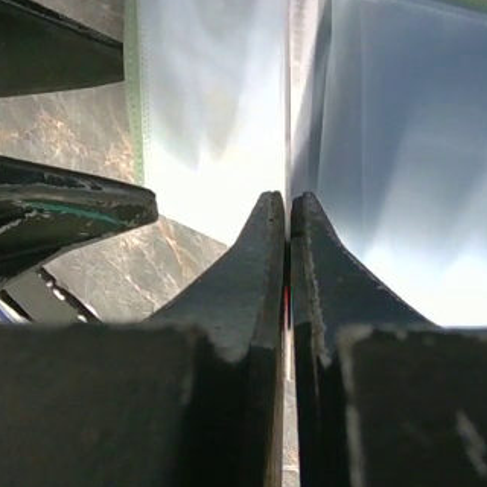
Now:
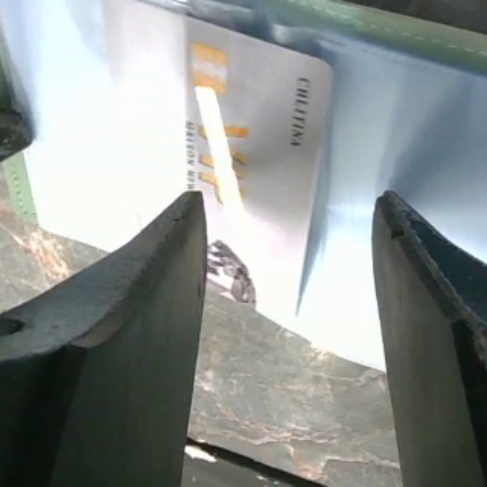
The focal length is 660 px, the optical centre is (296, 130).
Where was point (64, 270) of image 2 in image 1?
[174, 244]
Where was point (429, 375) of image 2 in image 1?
on the gripper
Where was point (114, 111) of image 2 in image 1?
[275, 127]
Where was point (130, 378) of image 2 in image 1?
on the gripper
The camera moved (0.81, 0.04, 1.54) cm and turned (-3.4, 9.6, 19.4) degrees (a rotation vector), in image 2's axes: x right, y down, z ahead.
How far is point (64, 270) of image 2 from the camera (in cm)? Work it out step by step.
Match in image 1: (174, 244)
Lens distortion: small
Corrected for the turn = (174, 244) rotated by (3.4, -9.6, -19.4) degrees = (100, 262)
Disparity in x = 100 - 64 = 36 px
Pixels from centre = 100 - 296 = -196 px
Depth = (focal length * move right - pixels from centre * move ahead) / disparity = (660 * 0.81 - (-196) * 1.54) / 36 = (534.6 - (-301.84)) / 36 = 836.44 / 36 = 23.2 cm
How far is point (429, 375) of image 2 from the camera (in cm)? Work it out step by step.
Match in image 1: it moves with the camera, so can't triangulate
Estimated depth: about 7.9 cm
